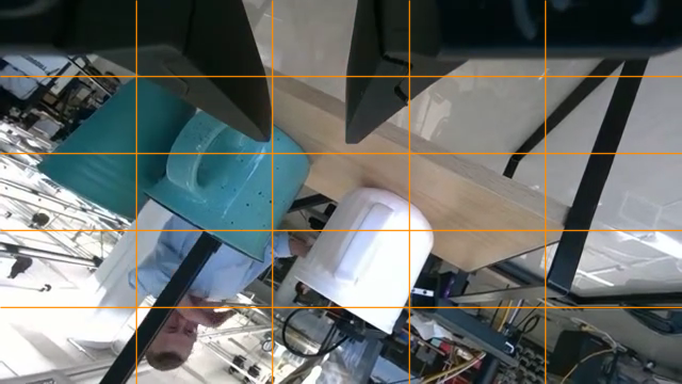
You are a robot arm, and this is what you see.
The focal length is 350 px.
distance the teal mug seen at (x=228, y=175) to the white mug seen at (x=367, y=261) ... 11.8 centimetres.
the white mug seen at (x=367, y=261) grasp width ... 8.0 centimetres.
